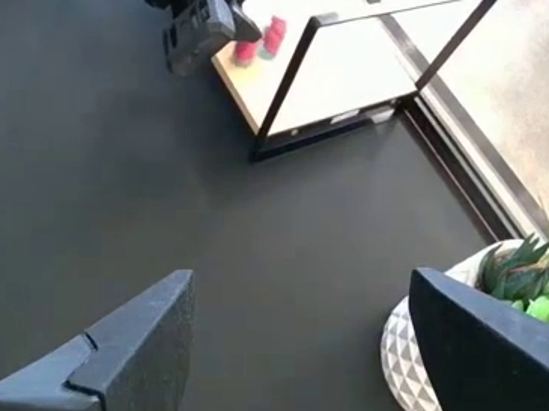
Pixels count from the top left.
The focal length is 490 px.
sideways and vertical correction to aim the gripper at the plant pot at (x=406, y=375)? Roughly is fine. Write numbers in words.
Right by ninety-six millimetres, down by one hundred ninety-seven millimetres
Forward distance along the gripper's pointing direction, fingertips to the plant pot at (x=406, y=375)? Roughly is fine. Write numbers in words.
Two hundred twenty millimetres
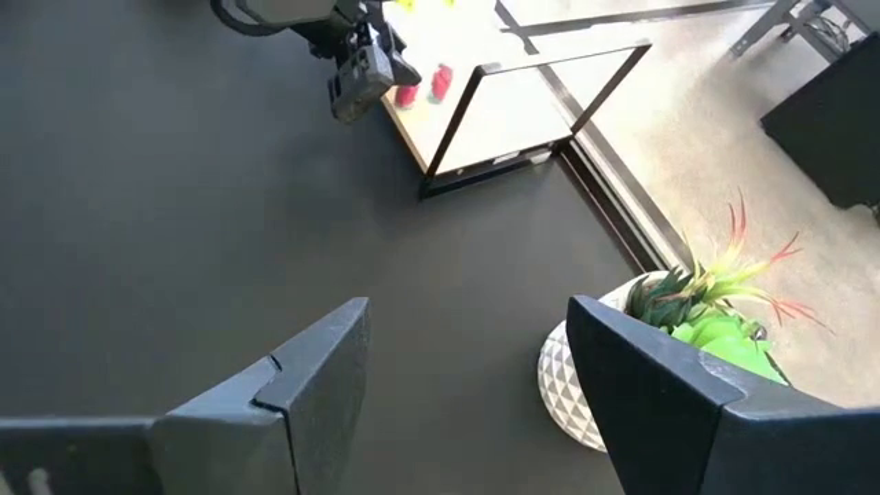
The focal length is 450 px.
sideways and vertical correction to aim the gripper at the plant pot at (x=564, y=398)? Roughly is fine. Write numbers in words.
Right by ninety-six millimetres, down by one hundred ninety-eight millimetres
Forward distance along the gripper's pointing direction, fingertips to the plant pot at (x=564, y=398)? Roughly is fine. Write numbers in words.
Two hundred sixteen millimetres
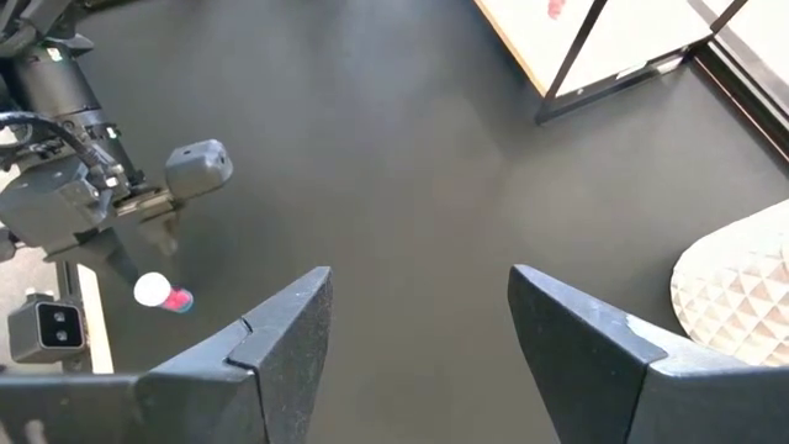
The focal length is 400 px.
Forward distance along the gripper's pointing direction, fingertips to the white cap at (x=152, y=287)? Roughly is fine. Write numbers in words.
One hundred ninety-five millimetres
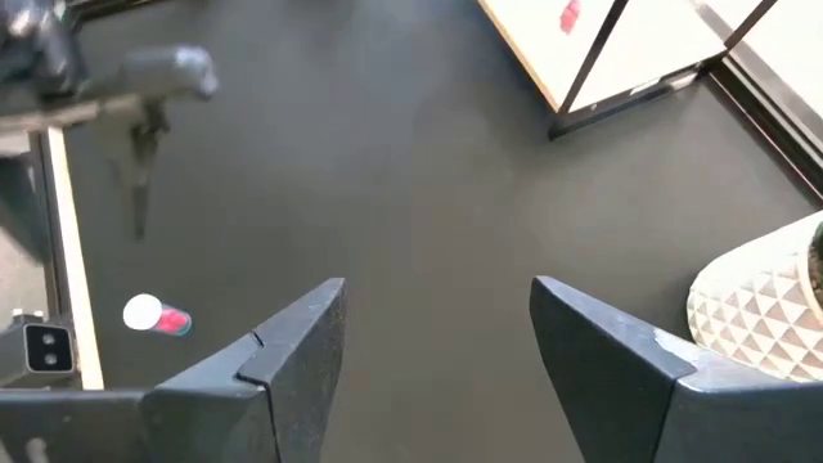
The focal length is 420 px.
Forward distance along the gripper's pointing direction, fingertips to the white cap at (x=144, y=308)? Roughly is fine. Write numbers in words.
One hundred ninety-one millimetres
